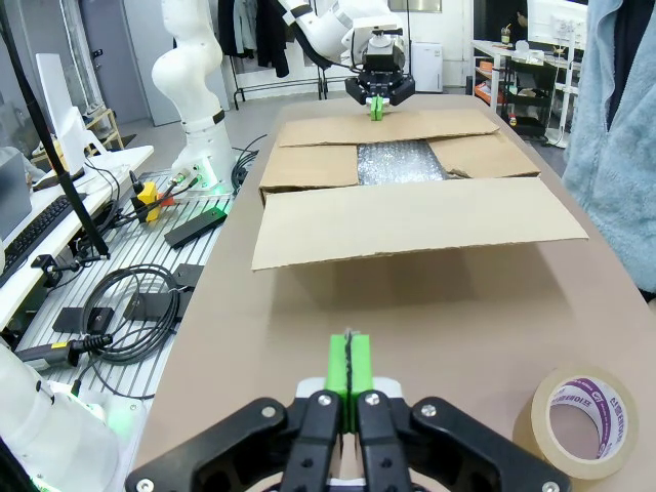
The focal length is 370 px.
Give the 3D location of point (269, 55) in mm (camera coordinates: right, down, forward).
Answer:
(-658, -2183, 3575)

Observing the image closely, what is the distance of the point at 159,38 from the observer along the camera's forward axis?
10.705 ft

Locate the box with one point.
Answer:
[410, 220]

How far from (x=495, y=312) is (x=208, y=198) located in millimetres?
772

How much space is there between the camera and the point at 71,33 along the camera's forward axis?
241.5cm

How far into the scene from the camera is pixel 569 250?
17.23 inches

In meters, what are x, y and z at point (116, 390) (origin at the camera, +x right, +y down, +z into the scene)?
(-0.351, 0.223, 0.504)

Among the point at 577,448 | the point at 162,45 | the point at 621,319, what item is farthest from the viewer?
the point at 162,45

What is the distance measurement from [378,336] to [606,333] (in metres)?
0.271

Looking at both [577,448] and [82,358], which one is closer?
[577,448]

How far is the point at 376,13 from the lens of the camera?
1.947ft

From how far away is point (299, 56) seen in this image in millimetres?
3769

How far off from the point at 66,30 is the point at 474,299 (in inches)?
156.09

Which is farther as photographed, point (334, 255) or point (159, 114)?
point (159, 114)

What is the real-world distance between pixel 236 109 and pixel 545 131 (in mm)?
3334

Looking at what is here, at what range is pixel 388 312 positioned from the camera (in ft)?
1.311

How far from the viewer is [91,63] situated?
379.6 cm

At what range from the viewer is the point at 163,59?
2.275 ft
